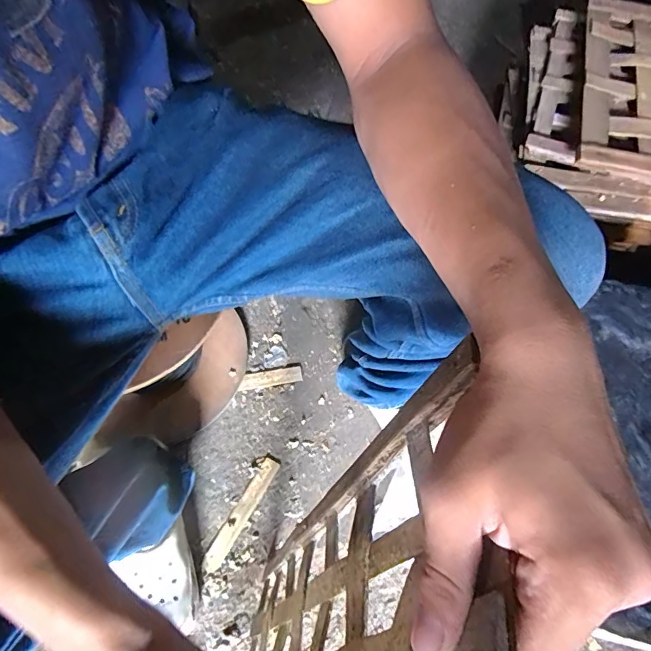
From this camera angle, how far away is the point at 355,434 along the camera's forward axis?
0.721 m

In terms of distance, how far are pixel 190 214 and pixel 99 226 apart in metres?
0.066

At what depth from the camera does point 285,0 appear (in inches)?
43.73

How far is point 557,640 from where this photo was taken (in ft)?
0.478

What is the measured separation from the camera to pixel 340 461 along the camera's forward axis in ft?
2.304

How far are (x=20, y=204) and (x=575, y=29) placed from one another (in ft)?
2.905

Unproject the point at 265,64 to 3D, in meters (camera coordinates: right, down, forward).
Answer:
(-0.154, -0.675, 1.185)

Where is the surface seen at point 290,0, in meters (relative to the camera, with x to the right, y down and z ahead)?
(-0.083, -0.785, 1.109)

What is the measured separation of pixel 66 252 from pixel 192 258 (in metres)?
0.088

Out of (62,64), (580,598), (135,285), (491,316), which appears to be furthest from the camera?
(135,285)

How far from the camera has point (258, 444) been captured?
716 mm

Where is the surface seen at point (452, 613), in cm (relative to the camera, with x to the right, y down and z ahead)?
(4.6, 10.4, 16.6)

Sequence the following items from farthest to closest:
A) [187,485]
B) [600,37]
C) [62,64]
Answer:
[600,37] → [187,485] → [62,64]

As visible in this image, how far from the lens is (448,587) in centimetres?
16.8

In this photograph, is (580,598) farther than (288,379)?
No

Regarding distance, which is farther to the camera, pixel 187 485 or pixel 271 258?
pixel 187 485

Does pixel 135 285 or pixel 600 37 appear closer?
pixel 135 285

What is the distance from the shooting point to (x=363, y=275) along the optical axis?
33.4 cm

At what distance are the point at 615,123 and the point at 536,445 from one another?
668 mm

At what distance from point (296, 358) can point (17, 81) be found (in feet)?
1.882

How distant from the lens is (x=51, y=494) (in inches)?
10.82

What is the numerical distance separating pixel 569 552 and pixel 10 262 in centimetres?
36.6

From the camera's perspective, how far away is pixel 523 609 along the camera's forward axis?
0.154 meters
